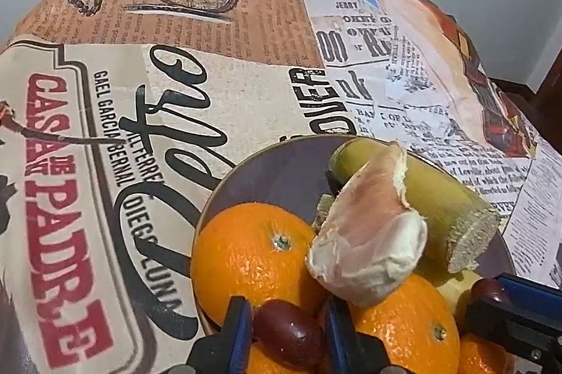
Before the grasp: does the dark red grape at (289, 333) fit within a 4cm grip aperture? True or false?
true
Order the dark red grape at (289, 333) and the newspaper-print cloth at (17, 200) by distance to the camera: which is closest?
the dark red grape
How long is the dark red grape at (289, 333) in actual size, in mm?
29mm
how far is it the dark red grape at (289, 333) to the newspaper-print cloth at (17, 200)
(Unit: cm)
17.9cm
